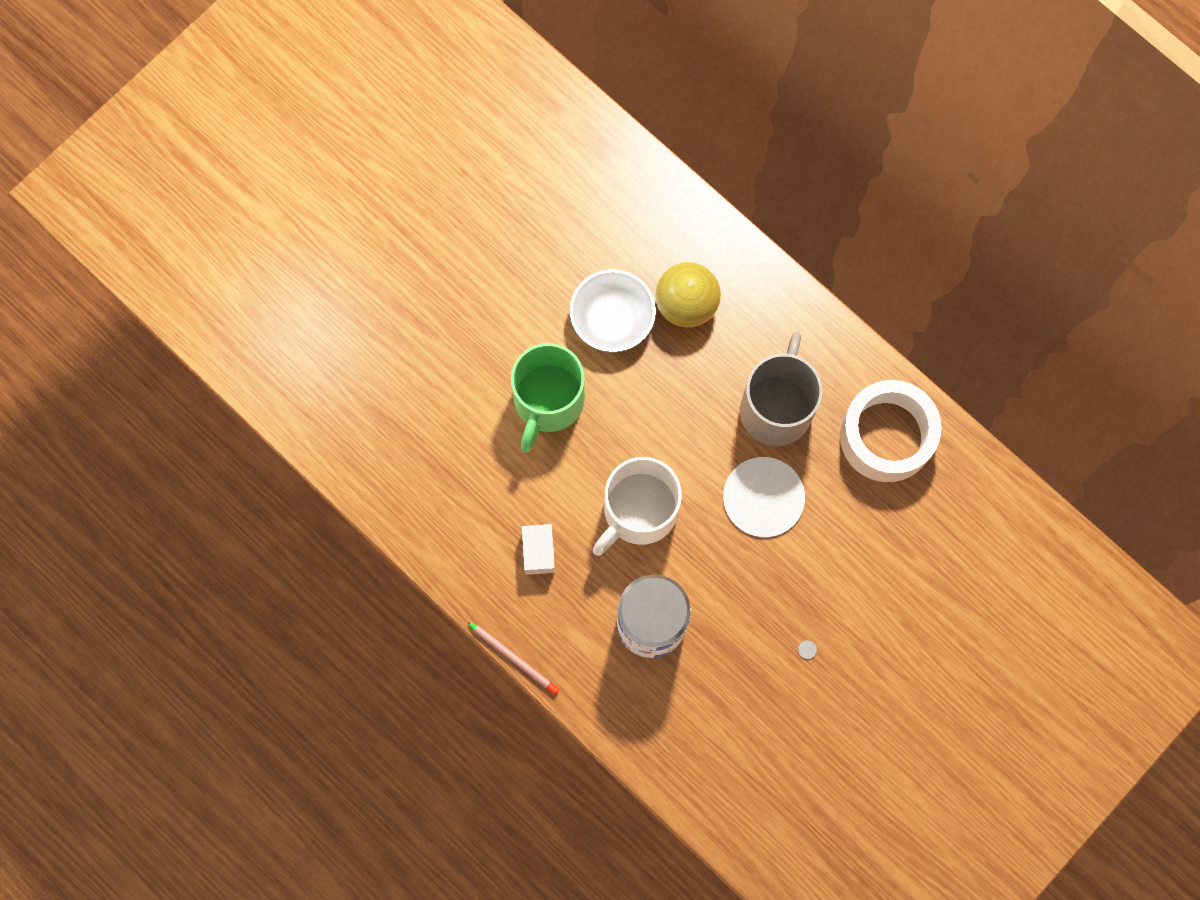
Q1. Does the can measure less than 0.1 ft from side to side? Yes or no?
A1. no

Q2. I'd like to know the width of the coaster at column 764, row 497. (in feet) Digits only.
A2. 0.3

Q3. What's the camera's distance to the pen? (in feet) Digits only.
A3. 6.4

